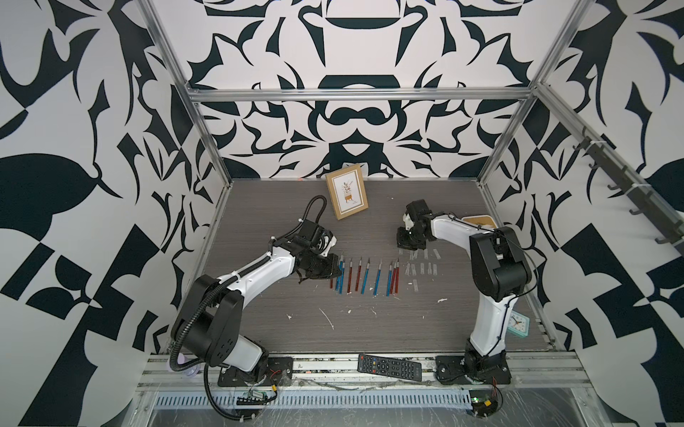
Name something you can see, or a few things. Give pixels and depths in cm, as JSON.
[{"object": "red knife capped", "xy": [357, 283], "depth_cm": 91.9}, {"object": "wooden picture frame", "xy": [346, 188], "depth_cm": 106.2}, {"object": "black remote control", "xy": [370, 363], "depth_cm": 76.1}]
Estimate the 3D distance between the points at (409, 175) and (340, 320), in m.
0.726
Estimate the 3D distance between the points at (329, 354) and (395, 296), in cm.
27.4
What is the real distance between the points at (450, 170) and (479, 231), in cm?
71.4
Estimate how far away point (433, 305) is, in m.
0.879
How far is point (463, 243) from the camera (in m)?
0.626
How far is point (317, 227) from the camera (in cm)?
72.5
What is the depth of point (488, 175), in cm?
122.5
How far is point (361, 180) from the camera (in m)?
1.067
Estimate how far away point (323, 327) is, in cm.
83.4
